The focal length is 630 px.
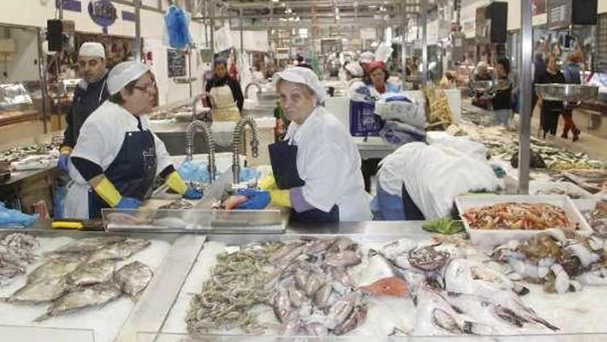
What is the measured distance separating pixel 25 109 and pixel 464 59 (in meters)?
9.95

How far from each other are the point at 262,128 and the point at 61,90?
6.17m

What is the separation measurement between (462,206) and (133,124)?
1950mm

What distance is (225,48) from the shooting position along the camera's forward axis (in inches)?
370

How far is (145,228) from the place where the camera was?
280 centimetres

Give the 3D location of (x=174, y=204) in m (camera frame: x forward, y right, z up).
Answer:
(3.36, -0.69, -0.18)

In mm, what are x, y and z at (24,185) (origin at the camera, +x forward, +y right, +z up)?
(4973, -2218, -115)

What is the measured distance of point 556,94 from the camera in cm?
340

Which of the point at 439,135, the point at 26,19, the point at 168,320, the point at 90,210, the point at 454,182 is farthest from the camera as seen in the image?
the point at 26,19

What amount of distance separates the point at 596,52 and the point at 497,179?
889 centimetres

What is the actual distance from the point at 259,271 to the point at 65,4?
10.4 metres

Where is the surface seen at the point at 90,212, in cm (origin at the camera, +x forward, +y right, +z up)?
(391, -134, -26)

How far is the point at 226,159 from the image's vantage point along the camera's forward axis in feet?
16.2

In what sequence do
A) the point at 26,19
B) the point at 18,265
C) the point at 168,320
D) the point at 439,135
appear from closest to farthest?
the point at 168,320
the point at 18,265
the point at 439,135
the point at 26,19

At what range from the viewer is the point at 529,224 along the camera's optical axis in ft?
8.95

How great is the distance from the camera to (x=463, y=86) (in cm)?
1184

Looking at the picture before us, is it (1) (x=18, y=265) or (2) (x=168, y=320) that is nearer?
(2) (x=168, y=320)

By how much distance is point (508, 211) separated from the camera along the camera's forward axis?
9.31 ft

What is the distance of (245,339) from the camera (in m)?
1.57

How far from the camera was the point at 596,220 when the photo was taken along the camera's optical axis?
110 inches

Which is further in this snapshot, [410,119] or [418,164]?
[410,119]

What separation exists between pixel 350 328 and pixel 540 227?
121 cm

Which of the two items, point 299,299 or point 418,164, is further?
point 418,164
